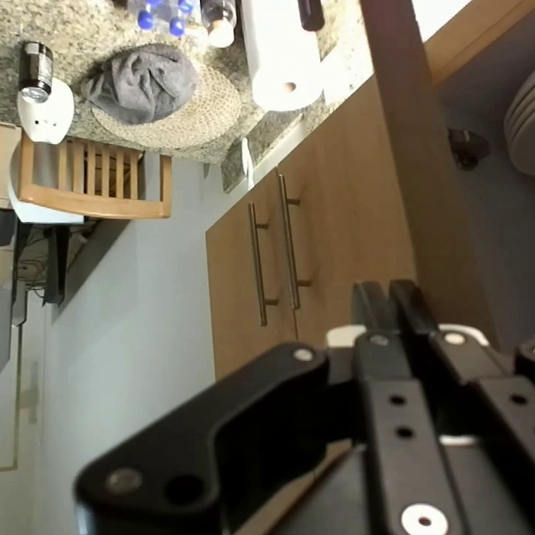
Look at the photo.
Say which is more distant from the camera: the round woven placemat at 218,107 or the gray cloth at 146,81. -> The round woven placemat
Exceeds 0.4 feet in width: the gray cloth at 146,81? Write 1 for yes and 0 for no. -> 1
